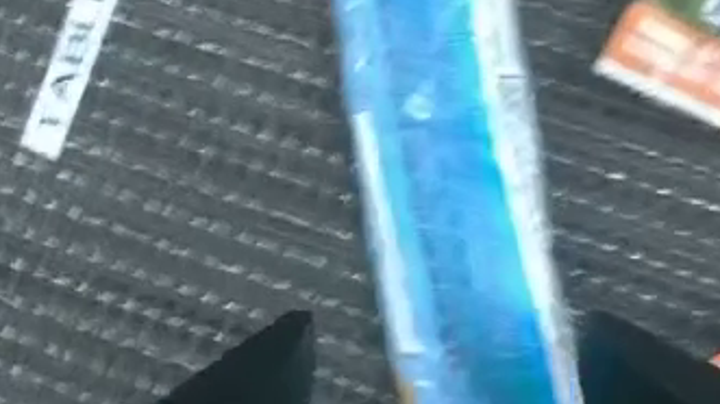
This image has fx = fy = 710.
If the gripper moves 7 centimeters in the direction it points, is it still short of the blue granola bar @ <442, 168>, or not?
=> no
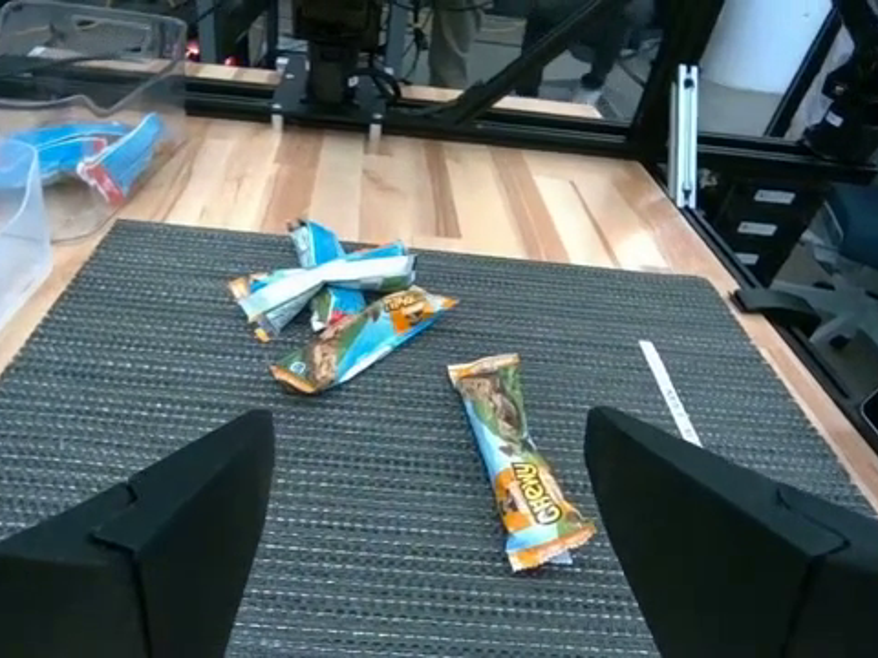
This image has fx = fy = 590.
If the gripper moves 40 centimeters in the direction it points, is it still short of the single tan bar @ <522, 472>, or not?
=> no
